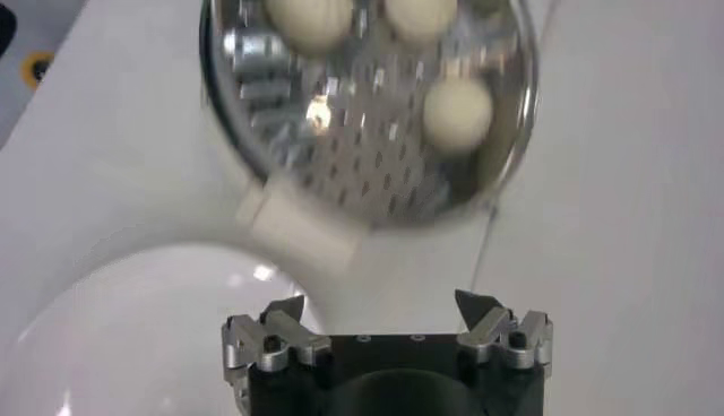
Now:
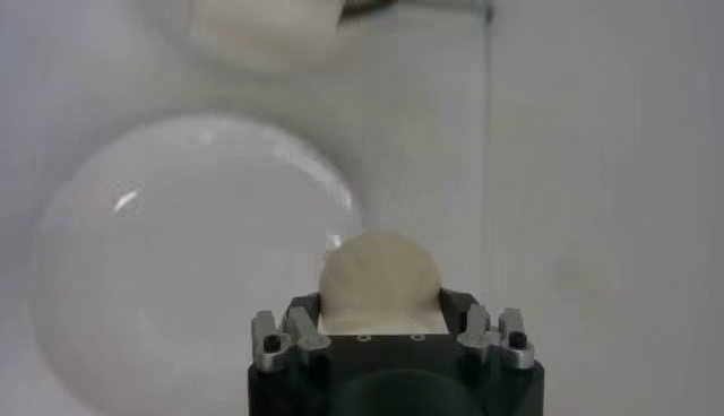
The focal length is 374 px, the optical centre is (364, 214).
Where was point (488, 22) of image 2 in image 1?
[492, 219]
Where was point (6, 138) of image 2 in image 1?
[53, 223]
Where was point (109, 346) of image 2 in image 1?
out of view
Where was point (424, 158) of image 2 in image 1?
[402, 321]
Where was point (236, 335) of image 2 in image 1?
out of view
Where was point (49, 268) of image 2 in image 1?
[32, 347]
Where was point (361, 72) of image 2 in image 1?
[370, 235]
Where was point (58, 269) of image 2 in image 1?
[39, 349]
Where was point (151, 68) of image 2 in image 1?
[195, 192]
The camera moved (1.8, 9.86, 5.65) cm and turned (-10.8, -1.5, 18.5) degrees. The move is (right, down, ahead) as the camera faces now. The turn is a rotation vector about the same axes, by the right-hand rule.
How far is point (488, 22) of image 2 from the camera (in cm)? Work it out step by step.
Same point in image 1: (492, 219)
Lens distortion: small
With the camera's turn undone = (492, 219) rotated by (10.8, 1.5, -18.5) degrees = (490, 104)
Shift in y = 104 - 22 = 82 px
Pixels from centre = 104 - 214 = -110 px
Depth = (focal length * move down - pixels from centre * move ahead) / shift = (374 * 9.86 - (-110) * 5.65) / 82 = (3687.64 - (-621.5)) / 82 = 4309.14 / 82 = 52.6 cm
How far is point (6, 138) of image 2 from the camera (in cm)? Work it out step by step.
Same point in image 1: (53, 223)
Lens distortion: small
With the camera's turn undone = (53, 223) rotated by (10.8, 1.5, -18.5) degrees = (80, 248)
Shift in y = 248 - 138 = 110 px
Pixels from centre = 248 - 214 = 34 px
Depth = (focal length * move down - pixels from centre * move ahead) / shift = (374 * 9.86 - 34 * 5.65) / 110 = (3687.64 - 192.1) / 110 = 3495.54 / 110 = 31.8 cm
